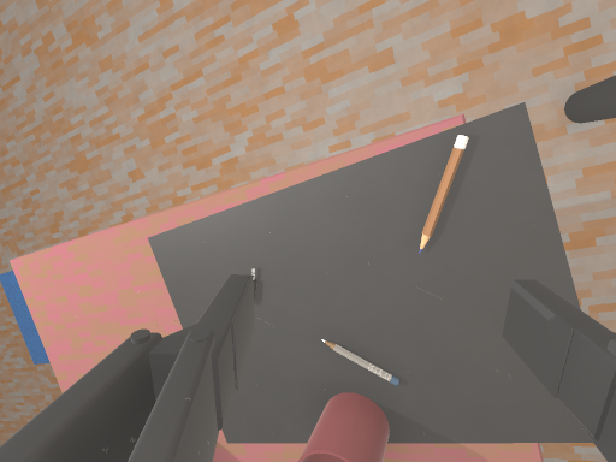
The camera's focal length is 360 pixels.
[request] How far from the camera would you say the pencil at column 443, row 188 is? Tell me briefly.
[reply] About 31.5 centimeters from the camera.
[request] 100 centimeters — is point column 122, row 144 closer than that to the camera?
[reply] no
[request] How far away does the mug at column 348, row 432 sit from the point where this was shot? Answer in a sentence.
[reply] It's about 35.2 centimeters away.
